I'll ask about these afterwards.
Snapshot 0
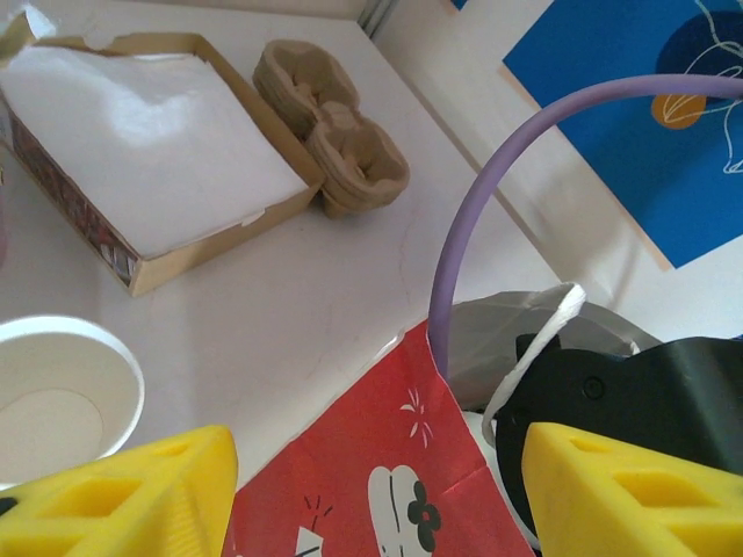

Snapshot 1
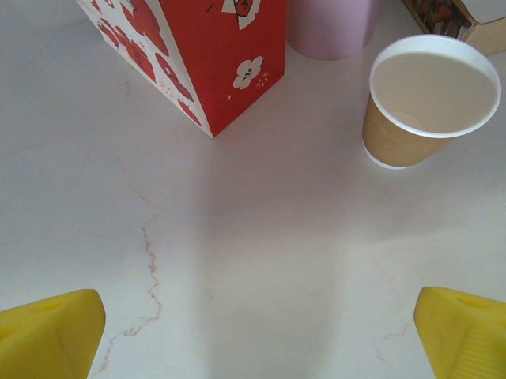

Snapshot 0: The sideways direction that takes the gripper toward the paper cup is left.
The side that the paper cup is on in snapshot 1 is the right.
